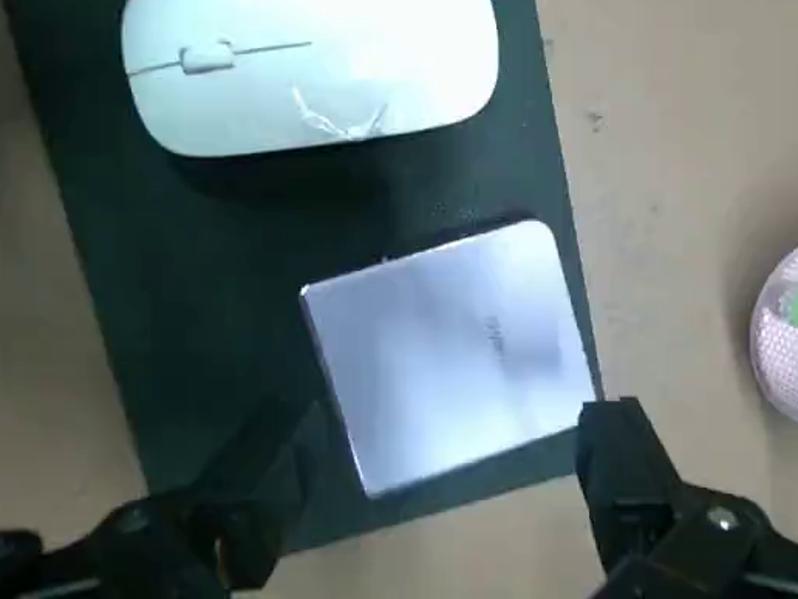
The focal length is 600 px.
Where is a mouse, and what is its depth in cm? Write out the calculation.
Location: (351, 41)
Opposite edges: (123, 67), (495, 21)
Size in pixels = √((495 − 123)² + (67 − 21)²) = 375 px
Real size ≈ 11.0 cm
Depth = focal length × real size / size in pixels = 600 × 11.0 / 375 = 17.6 cm
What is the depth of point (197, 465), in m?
0.203
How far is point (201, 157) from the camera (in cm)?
19.3
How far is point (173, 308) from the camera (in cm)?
19.6
